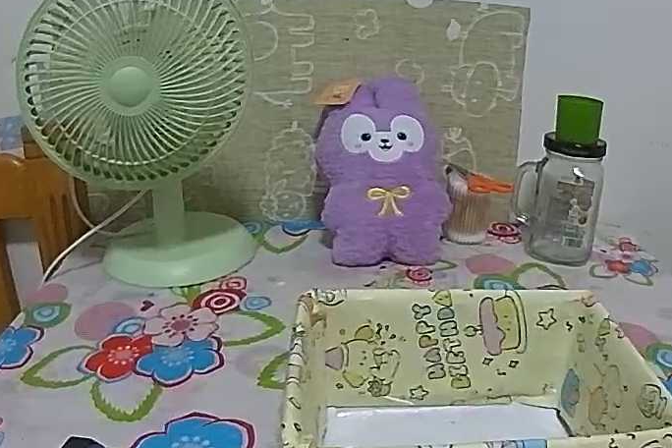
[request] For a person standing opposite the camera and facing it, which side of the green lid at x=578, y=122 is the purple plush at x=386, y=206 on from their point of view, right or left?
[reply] Right
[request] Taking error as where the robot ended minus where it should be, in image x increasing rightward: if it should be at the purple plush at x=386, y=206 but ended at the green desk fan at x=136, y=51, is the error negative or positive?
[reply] Negative
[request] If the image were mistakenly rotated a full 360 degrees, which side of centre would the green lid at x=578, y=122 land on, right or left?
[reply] Right
